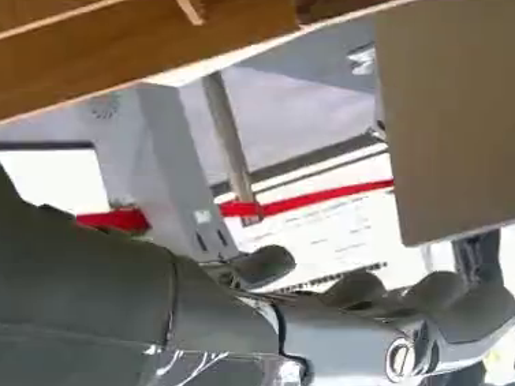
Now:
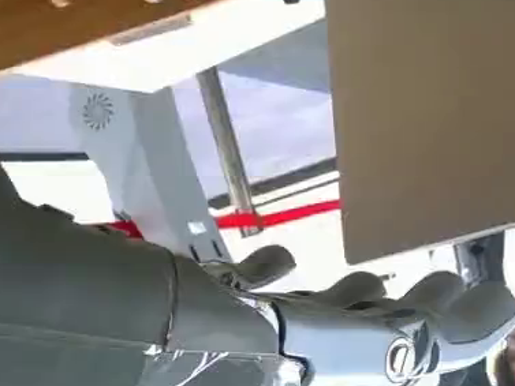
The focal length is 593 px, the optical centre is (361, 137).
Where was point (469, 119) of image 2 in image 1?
[513, 116]
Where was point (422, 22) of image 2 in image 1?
[467, 28]
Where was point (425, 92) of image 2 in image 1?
[472, 91]
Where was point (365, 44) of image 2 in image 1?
[413, 46]
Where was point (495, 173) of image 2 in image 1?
out of view
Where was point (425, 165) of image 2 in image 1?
[474, 157]
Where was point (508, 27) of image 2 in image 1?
out of view
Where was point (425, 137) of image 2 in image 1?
[473, 131]
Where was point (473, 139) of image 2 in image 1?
out of view
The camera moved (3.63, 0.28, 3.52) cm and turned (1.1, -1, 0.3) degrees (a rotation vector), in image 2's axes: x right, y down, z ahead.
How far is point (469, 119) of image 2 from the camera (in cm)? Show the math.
Same point in image 1: (513, 116)
Lens distortion: small
Without the rotation = (513, 116) rotated by (-1.1, 1, -0.3) degrees = (524, 126)
Parallax in x = 524 − 469 = 55 px
Pixels from centre = 524 − 361 = 163 px
Depth = (focal length × move right − pixels from centre × move ahead) / parallax = (593 × 3.63 − 163 × 3.52) / 55 = (2152.59 − 573.76) / 55 = 1578.83 / 55 = 28.7 cm
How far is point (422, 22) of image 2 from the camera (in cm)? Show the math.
Same point in image 1: (467, 28)
Lens distortion: small
Without the rotation = (467, 28) rotated by (-1.1, 1, -0.3) degrees = (477, 39)
Parallax in x = 477 − 422 = 55 px
Pixels from centre = 477 − 361 = 116 px
Depth = (focal length × move right − pixels from centre × move ahead) / parallax = (593 × 3.63 − 116 × 3.52) / 55 = (2152.59 − 408.32) / 55 = 1744.27 / 55 = 31.7 cm
